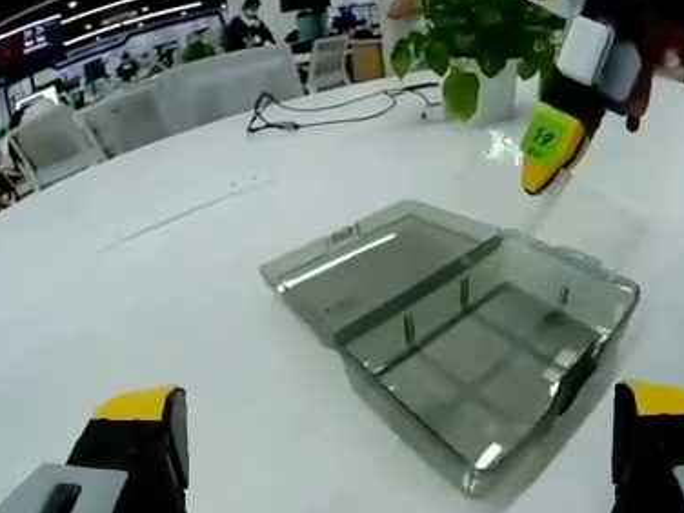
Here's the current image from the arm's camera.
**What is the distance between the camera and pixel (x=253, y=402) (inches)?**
9.1 inches

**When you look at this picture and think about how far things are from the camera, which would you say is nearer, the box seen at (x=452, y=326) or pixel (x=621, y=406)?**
pixel (x=621, y=406)

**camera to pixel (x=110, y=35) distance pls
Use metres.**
4.395 metres

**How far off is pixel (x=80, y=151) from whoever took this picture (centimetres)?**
153.4 centimetres

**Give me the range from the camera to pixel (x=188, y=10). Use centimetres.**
455.1 centimetres

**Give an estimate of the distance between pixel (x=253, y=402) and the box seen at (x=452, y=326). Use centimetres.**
14.4 centimetres

